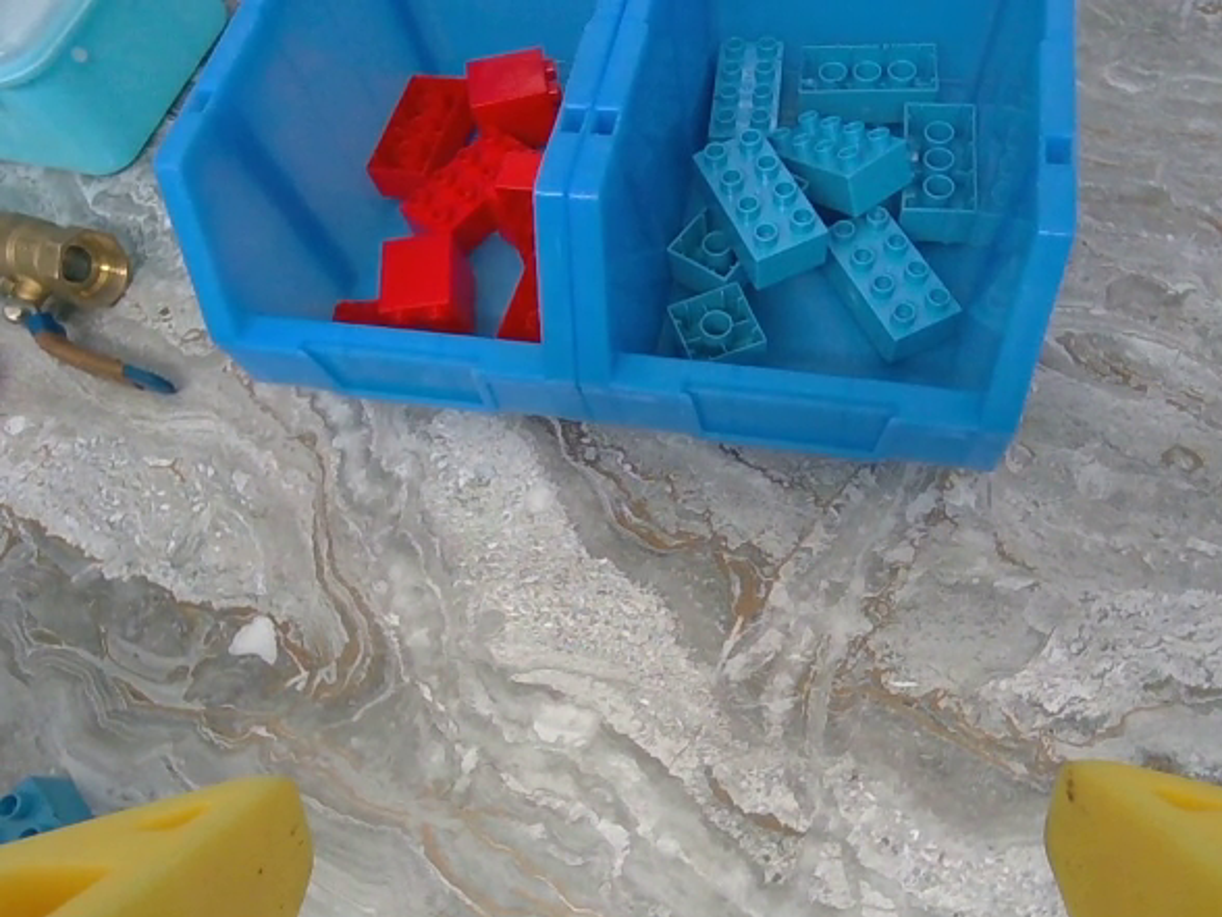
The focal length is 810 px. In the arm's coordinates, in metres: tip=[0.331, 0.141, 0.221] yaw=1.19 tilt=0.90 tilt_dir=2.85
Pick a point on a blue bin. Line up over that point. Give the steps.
Blue bin: pixel (790, 416)
Going straight down, the gripper lands at: (740, 862)
Offset right in the image ~ 0.027 m
Offset up in the image ~ 0.144 m
Image right, in the arm's axes = (cos(yaw), sin(yaw)) = (cos(1.19), sin(1.19)) = (0.372, 0.928)
Image up, in the arm's axes = (-sin(yaw), cos(yaw)) = (-0.928, 0.372)
Move = offset right * image right + offset up * image up = 0.027 * (0.372, 0.928) + 0.144 * (-0.928, 0.372) = (-0.124, 0.079) m
Goal = tip + move = (0.331, 0.141) + (-0.124, 0.079) = (0.207, 0.220) m
Distance to move = sqrt((-0.124)**2 + 0.079**2) = 0.147 m
Lined up before moving (within 0.02 m)? 0.147 >= 0.02, so no
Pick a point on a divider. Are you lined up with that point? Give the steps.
Divider: pixel (582, 188)
Going straight down, the gripper lands at: (740, 862)
Offset right in the image ~ -0.035 m
Offset up in the image ~ 0.191 m
Image right, in the arm's axes = (cos(yaw), sin(yaw)) = (cos(1.19), sin(1.19)) = (0.372, 0.928)
Image up, in the arm's axes = (-sin(yaw), cos(yaw)) = (-0.928, 0.372)
Move = offset right * image right + offset up * image up = -0.035 * (0.372, 0.928) + 0.191 * (-0.928, 0.372) = (-0.190, 0.039) m
Goal = tip + move = (0.331, 0.141) + (-0.190, 0.039) = (0.141, 0.180) m
Distance to move = sqrt((-0.190)**2 + 0.039**2) = 0.194 m
Lined up (within 0.02 m)? 0.194 >= 0.02, so no
